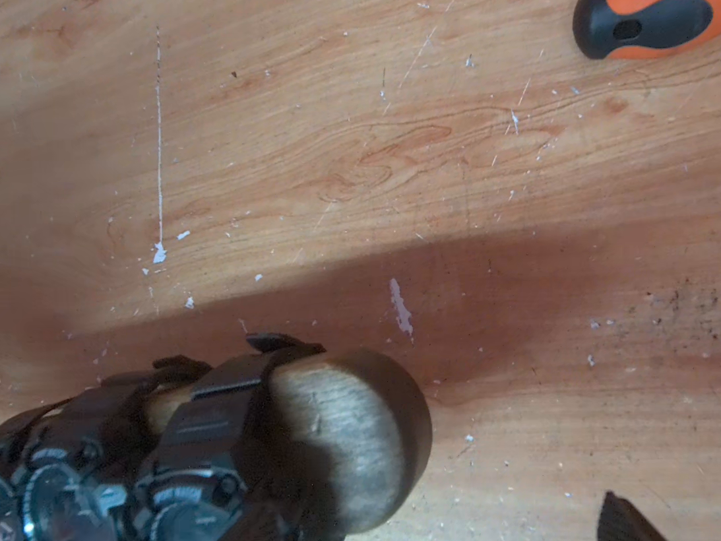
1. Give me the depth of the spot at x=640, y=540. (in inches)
Roughly 2.9 in.
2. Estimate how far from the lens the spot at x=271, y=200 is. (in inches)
Roughly 12.8 in.
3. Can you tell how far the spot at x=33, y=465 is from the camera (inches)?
Roughly 7.1 in.
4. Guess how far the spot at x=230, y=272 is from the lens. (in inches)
Roughly 12.7 in.
